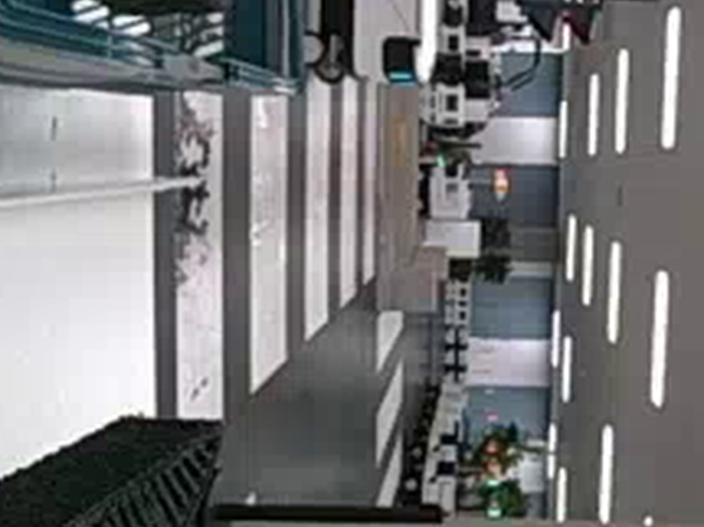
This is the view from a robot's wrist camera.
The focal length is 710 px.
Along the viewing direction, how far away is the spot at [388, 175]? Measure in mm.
Close to 6865 millimeters.

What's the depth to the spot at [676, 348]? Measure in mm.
About 5694 millimeters from the camera.

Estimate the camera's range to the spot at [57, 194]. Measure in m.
Roughly 0.456 meters from the viewpoint.

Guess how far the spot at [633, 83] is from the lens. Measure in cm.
I'd say 739.3 centimeters.

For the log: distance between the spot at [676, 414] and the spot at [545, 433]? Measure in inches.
It comes to 290.9 inches.

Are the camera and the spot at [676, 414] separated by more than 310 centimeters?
Yep

